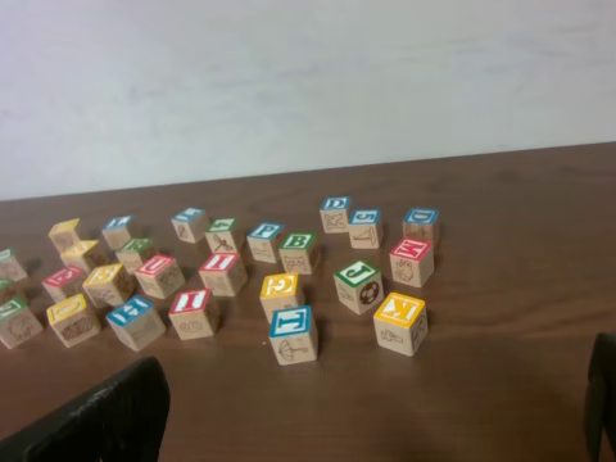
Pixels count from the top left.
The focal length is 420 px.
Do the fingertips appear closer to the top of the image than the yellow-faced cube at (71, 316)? No.
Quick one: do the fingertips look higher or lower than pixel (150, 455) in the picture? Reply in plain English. The fingertips are higher in the picture.
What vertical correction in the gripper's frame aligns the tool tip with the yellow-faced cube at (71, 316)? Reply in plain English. The TCP, moving up or down in the tool frame to center on the yellow-faced cube at (71, 316), needs to go 0.148 m down.
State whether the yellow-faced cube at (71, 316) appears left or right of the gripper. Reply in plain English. With the gripper as reference, the yellow-faced cube at (71, 316) sits to the left.
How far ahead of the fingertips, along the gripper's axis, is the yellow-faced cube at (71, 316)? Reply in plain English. Measured along the approach axis, the fingertips are short of the yellow-faced cube at (71, 316) by 0.223 m.
